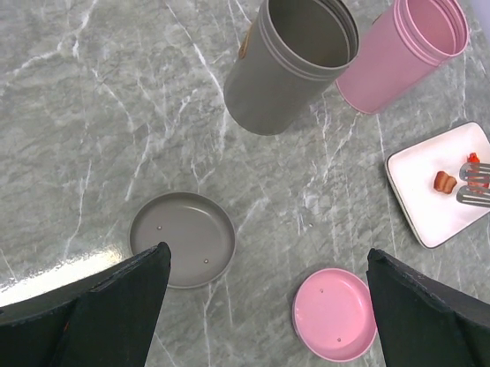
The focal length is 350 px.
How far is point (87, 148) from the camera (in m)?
0.376
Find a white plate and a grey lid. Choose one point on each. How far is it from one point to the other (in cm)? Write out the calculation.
White plate: pixel (436, 216), depth ≈ 54.6 cm
Grey lid: pixel (197, 229), depth ≈ 39.9 cm
Offset across the image ≈ 34.4 cm
Depth offset = 54.6 - 39.9 = 14.7 cm
Straight-line distance = sqrt(offset across the image^2 + depth offset^2) = sqrt(34.4^2 + 14.7^2) = 37.4 cm
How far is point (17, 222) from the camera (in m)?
0.337
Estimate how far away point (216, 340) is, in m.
0.390
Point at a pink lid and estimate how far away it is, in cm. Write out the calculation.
Position in the image: (332, 309)
Opposite edges: (324, 270), (342, 361)
Size in the image = sqrt((342 - 324)^2 + (361 - 270)^2) = 93 px
Real size ≈ 11.1 cm
Depth = focal length * real size / size in the image = 350 * 11.1 / 93 = 41.8 cm
